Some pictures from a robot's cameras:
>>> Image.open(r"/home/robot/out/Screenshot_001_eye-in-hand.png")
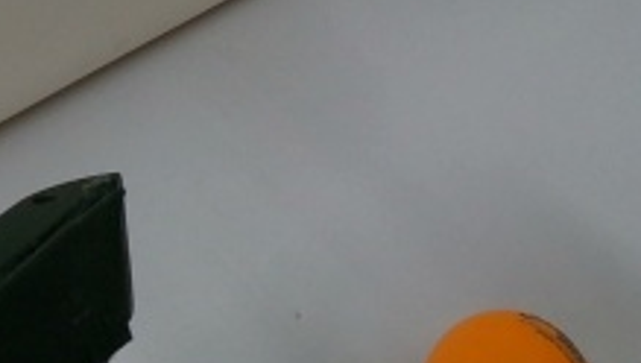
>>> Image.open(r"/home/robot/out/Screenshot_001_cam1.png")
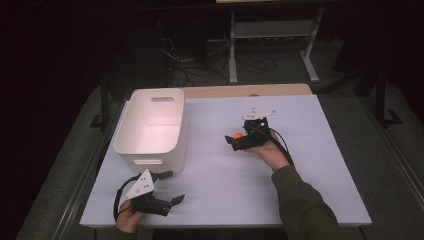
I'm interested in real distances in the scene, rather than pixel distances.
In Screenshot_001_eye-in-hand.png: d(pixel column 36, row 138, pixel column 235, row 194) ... 8.1 cm
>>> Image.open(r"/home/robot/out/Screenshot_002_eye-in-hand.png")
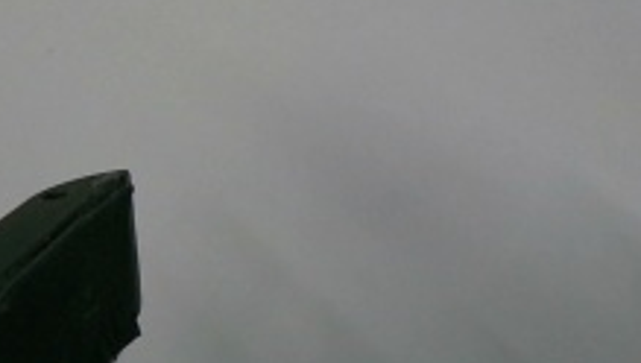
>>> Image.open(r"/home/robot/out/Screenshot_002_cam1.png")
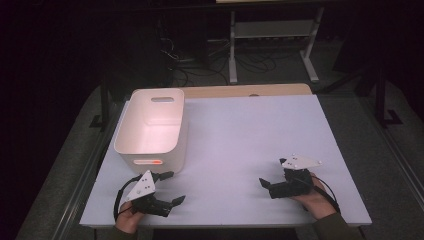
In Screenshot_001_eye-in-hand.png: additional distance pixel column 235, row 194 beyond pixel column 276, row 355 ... 3.6 cm
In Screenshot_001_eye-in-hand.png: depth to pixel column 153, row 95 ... 24.8 cm
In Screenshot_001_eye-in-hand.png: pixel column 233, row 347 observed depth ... 18.3 cm
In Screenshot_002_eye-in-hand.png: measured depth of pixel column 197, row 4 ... 20.2 cm
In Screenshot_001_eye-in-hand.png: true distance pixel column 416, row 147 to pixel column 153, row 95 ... 10.3 cm
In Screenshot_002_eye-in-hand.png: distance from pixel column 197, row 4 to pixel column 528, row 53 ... 10.3 cm
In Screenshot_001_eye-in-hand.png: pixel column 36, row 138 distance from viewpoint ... 24.0 cm
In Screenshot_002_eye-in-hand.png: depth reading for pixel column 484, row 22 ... 18.6 cm
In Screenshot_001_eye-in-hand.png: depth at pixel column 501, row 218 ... 19.9 cm
